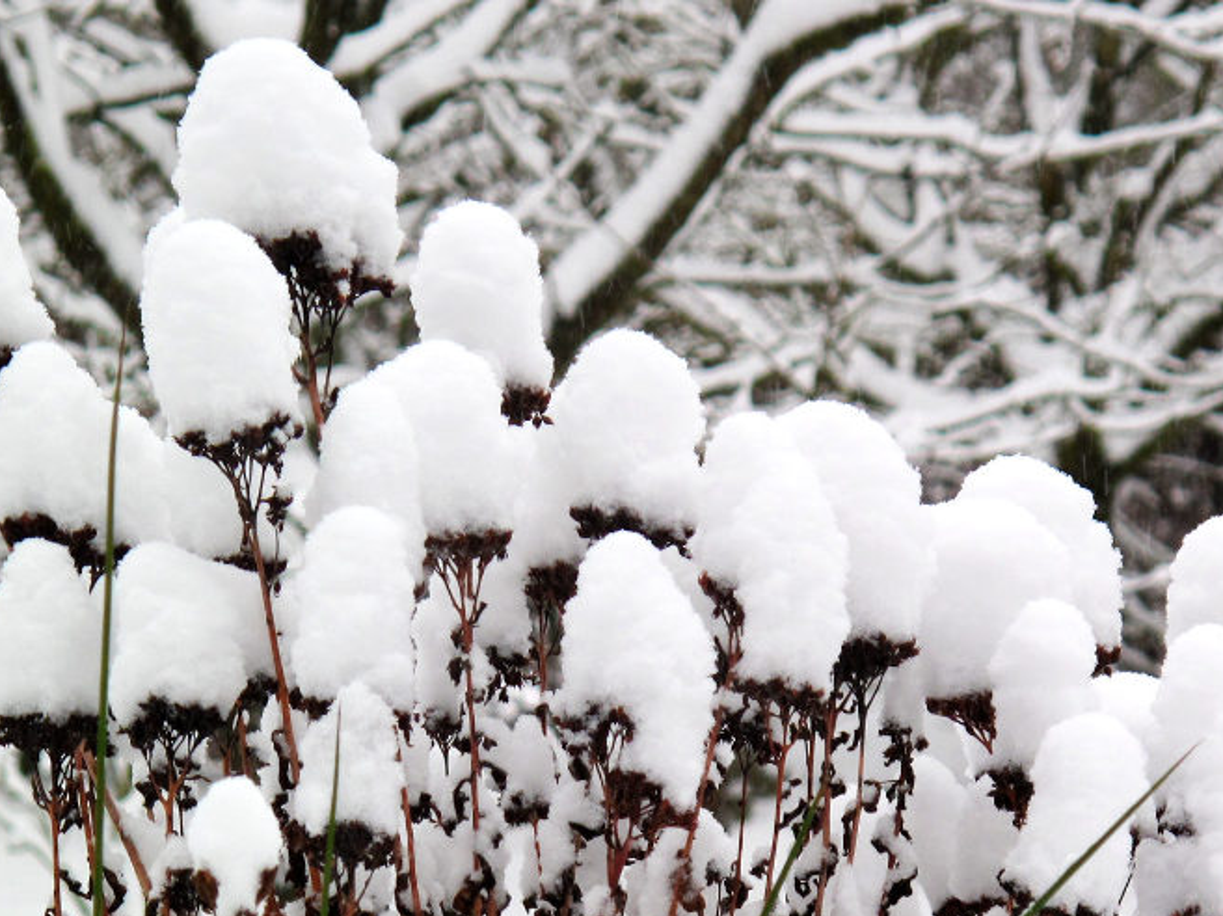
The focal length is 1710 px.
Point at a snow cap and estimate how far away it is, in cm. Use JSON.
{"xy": [285, 157], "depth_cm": 70.0}
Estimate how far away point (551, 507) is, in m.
0.77
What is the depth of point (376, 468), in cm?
68.7
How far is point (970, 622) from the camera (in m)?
0.76
